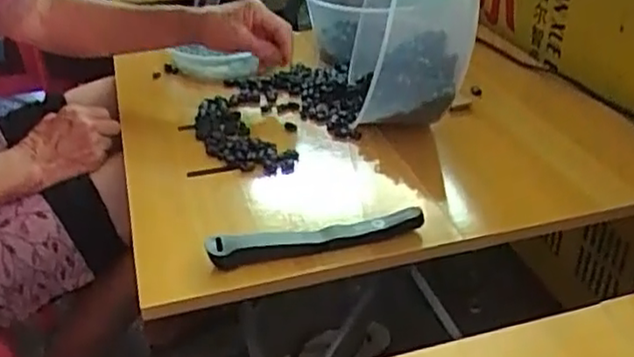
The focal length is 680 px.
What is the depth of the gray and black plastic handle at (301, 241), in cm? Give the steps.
Endpoints: (206, 253), (424, 221)
Real size ≈ 19.8 cm
Apparent size = √((424 − 206)² + (253 − 221)²) = 220 px
Distance = focal length × real size / apparent size = 680 × 19.8 / 220 = 61.2 cm
